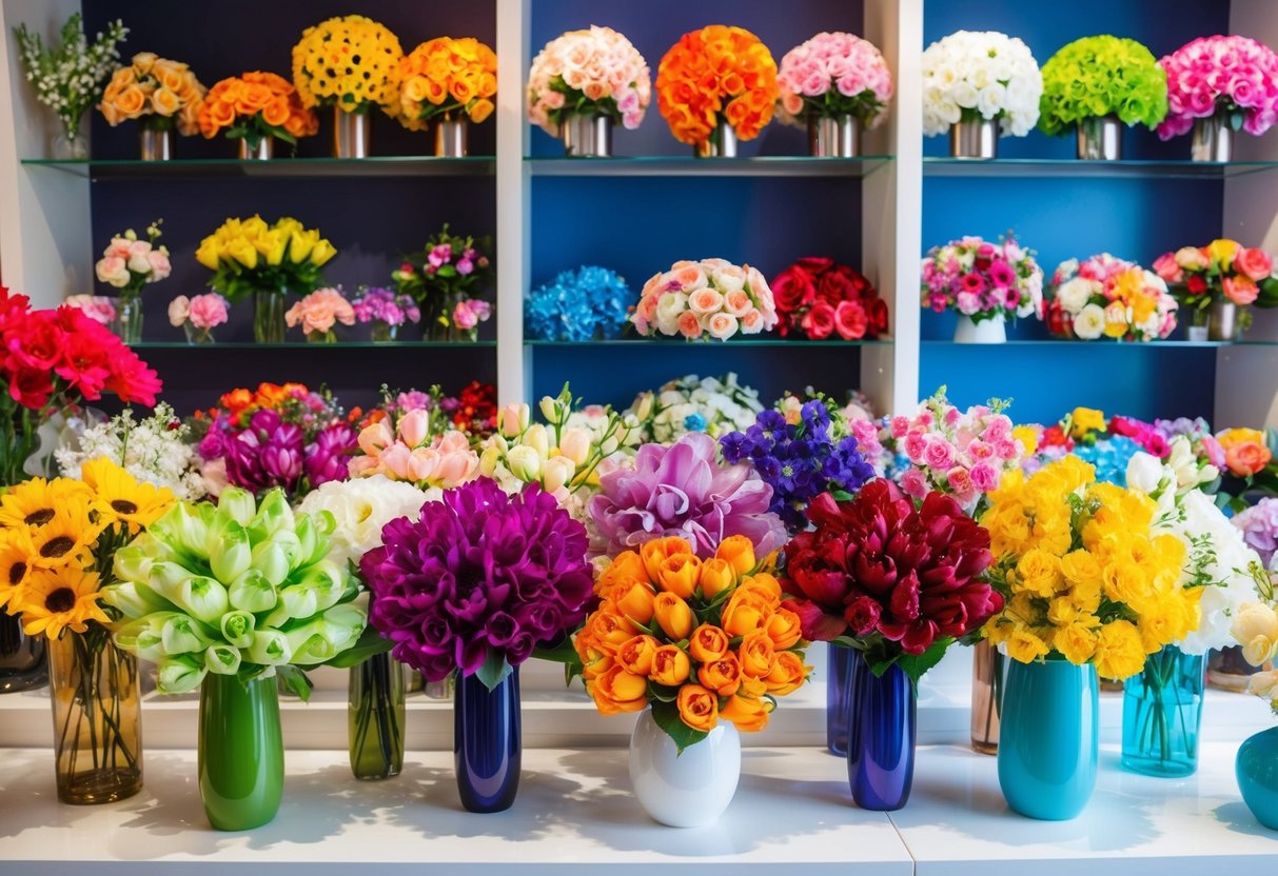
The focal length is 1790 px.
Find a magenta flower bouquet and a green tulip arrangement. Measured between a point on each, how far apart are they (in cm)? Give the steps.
Magenta flower bouquet: at (479, 580), depth ≈ 221.4 cm
Green tulip arrangement: at (237, 595), depth ≈ 216.3 cm
Gap across the image ≈ 29.0 cm
Depth gap = 221.4 - 216.3 = 5.1 cm
Straight-line distance = √(gap across the image² + depth gap²) = √(29.0² + 5.1²) = 29.4 cm
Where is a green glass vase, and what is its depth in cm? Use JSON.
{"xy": [240, 751], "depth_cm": 227.1}
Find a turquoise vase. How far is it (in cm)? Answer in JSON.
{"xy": [1048, 738], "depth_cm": 231.1}
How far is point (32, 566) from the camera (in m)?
2.262
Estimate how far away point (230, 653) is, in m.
2.173
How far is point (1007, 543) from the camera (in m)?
2.295
